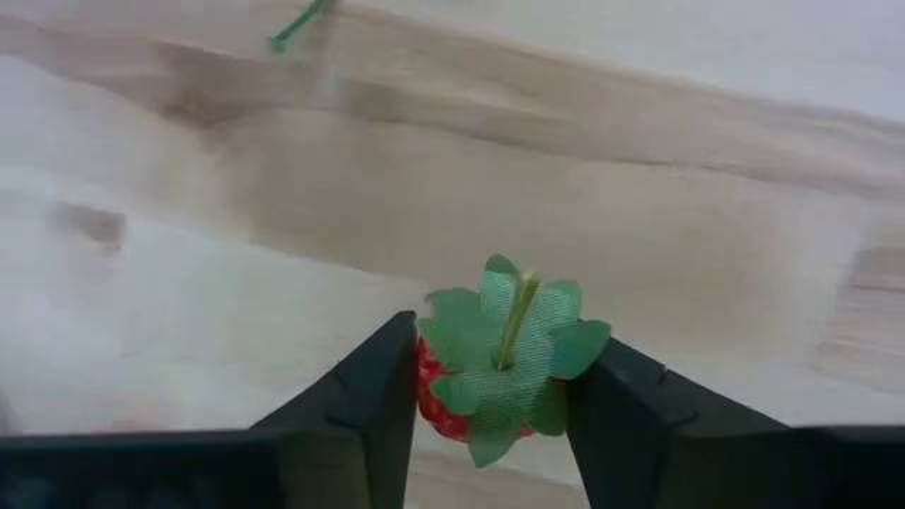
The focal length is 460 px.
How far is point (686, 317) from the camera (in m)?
0.104
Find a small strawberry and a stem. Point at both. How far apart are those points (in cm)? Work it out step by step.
Small strawberry: pixel (506, 344), depth: about 8.3 cm
Stem: pixel (529, 284), depth: about 8.4 cm
Offset in the image plane: about 1.1 cm
Depth offset = 8.4 - 8.3 = 0.1 cm
Distance = sqrt(offset in the image plane^2 + depth offset^2) = sqrt(1.1^2 + 0.1^2) = 1.1 cm
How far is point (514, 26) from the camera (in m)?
0.096
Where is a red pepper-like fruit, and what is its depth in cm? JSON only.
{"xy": [450, 424], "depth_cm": 8.5}
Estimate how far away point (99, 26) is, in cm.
10.9
